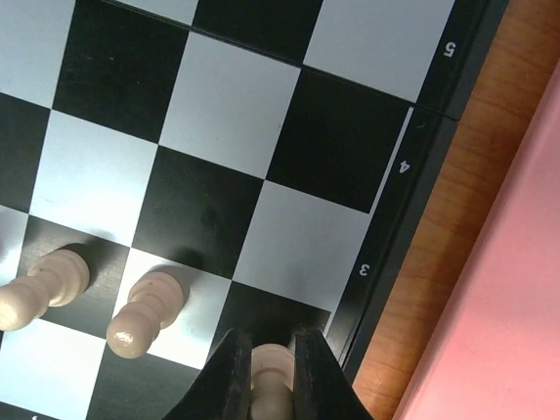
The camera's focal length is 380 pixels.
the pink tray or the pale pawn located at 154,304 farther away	the pink tray
